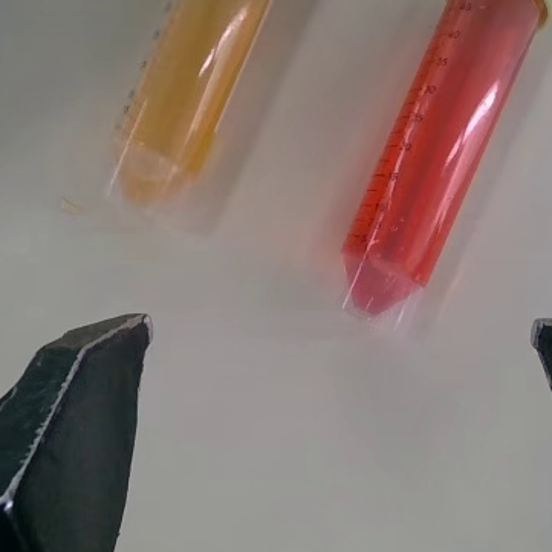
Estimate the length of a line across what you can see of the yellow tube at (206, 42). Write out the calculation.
True span: about 2.8 cm
Opposite edges: (165, 23), (245, 60)
Span in the image = sqrt((245 - 165)^2 + (60 - 23)^2) = 88 px
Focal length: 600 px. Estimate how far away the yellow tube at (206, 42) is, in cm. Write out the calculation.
Depth = focal length * true span / span in the image = 600 * 2.8 / 88 = 19.1 cm
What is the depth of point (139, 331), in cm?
10.0
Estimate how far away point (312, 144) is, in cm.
20.8
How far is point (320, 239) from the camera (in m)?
0.205
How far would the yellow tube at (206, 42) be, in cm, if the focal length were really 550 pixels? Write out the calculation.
Depth = focal length * true span / span in the image = 550 * 2.8 / 88 = 17.5 cm
